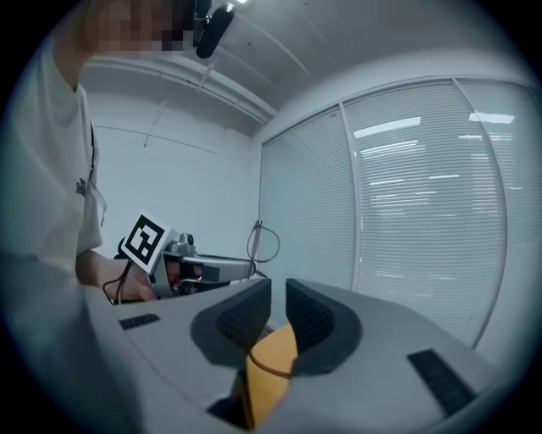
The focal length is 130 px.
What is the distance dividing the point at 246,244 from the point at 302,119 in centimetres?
157.4

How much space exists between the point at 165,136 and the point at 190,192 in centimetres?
72.2

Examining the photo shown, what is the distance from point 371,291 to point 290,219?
0.855m

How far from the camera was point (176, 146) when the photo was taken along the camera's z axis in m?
1.095

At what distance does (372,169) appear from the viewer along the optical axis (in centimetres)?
70.7

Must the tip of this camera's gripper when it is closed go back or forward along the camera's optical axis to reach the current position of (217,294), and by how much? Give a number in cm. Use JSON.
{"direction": "back", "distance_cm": 3.7}

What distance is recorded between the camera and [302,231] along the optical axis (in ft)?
3.529

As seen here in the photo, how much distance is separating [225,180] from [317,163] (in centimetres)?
106.3

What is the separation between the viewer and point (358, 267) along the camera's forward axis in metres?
0.732

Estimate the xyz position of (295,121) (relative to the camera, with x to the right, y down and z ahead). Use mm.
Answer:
(226, -998, 1165)

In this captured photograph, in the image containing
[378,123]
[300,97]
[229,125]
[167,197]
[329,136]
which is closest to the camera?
[378,123]

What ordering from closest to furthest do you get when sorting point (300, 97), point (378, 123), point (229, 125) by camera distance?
1. point (378, 123)
2. point (300, 97)
3. point (229, 125)

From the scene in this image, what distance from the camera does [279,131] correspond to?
1338 mm

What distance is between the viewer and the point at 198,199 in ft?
4.097

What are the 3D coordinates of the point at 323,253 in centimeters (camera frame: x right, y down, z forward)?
(37.4, 29.2, 93.1)

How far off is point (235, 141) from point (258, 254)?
5.033ft

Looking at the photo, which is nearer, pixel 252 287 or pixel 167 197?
pixel 252 287

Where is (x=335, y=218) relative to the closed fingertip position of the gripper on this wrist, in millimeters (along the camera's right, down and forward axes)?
(456, -36, 780)

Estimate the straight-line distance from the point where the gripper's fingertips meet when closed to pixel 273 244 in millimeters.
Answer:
1224

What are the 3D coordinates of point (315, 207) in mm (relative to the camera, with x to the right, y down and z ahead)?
(331, -71, 1007)

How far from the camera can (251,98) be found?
3.879ft

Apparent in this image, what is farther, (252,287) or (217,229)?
(217,229)

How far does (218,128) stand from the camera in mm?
1442

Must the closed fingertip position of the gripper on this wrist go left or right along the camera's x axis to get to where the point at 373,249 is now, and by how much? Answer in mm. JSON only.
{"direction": "right", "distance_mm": 633}

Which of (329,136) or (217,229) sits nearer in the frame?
(329,136)

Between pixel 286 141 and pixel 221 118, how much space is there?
105.9cm

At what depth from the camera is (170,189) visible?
1061 mm
